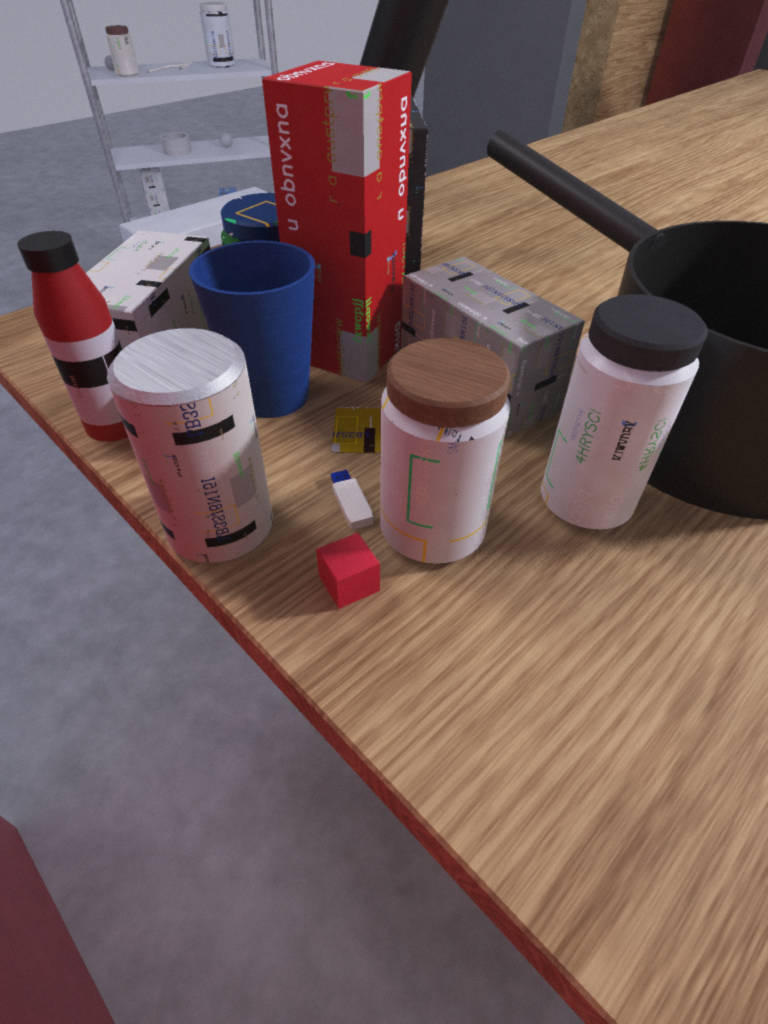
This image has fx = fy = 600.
the cube seen at (348, 570) depth: 324 millimeters
further back: the box seen at (345, 202) or the can seen at (195, 440): the box
the spot at (576, 1)/the plug seen at (351, 500) farther from lens: the spot at (576, 1)
